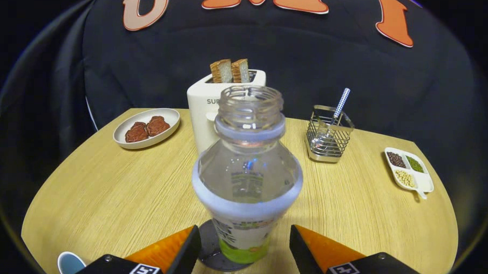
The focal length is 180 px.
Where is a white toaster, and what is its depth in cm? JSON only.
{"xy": [204, 93], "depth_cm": 23.3}
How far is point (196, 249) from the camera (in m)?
0.12
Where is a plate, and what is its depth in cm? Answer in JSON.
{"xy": [168, 112], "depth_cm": 47.7}
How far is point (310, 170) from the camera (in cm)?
31.9
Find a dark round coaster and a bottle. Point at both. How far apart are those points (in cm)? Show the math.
Dark round coaster: pixel (211, 255), depth ≈ 16.7 cm
Bottle: pixel (247, 180), depth ≈ 8.8 cm
Offset in the image plane ≈ 11.9 cm
Depth offset = 16.7 − 8.8 = 7.9 cm
Straight-line distance = √(offset in the image plane² + depth offset²) = √(11.9² + 7.9²) = 14.3 cm
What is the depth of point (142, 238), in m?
0.20
